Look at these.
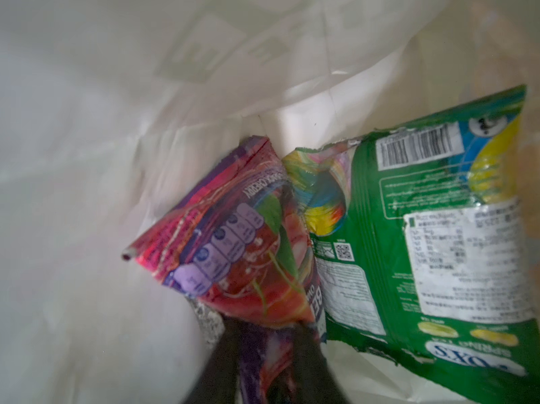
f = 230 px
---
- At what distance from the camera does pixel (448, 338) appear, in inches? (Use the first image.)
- About 5.1 inches
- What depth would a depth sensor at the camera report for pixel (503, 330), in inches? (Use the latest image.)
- About 4.4 inches
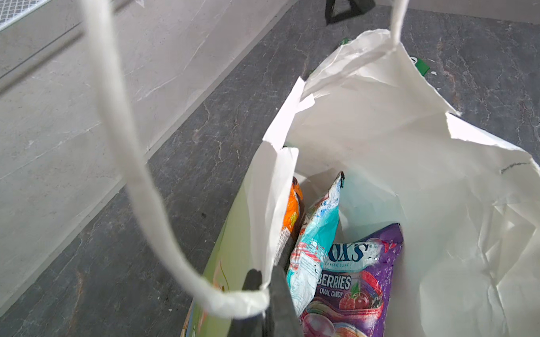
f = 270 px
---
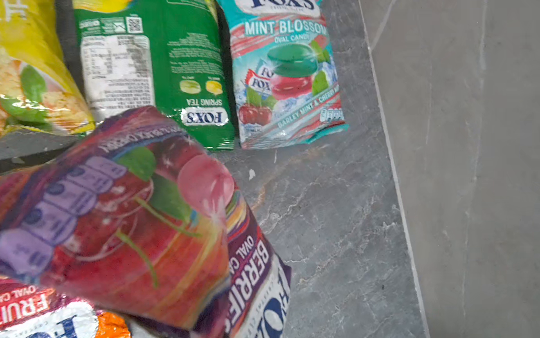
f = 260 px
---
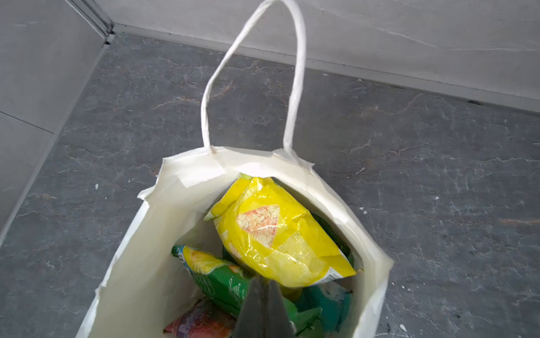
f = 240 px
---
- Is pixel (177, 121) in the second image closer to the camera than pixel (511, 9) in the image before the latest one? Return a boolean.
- False
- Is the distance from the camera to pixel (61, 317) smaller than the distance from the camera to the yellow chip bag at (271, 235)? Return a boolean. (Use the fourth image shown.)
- False
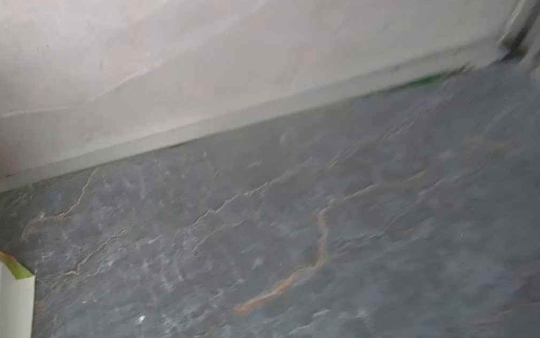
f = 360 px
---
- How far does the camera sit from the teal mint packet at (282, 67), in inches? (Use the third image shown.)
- About 10.8 inches
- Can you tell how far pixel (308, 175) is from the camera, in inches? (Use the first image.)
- About 5.9 inches
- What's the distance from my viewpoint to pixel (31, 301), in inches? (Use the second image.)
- About 16.0 inches
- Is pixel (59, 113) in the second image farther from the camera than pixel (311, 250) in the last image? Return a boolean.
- True
